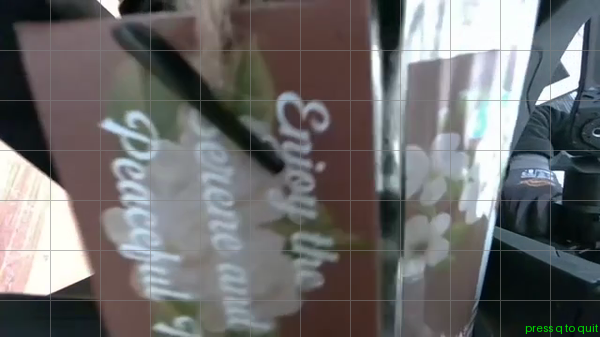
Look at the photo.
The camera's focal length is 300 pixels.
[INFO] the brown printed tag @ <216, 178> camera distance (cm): 4.6
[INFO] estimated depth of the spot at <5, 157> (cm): 22.0
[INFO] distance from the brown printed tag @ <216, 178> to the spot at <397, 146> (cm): 2.9
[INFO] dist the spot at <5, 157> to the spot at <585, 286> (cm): 31.9
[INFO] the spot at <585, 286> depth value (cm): 5.8
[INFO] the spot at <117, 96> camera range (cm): 4.3
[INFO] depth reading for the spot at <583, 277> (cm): 6.1
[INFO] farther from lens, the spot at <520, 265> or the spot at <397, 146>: spot at <520, 265>
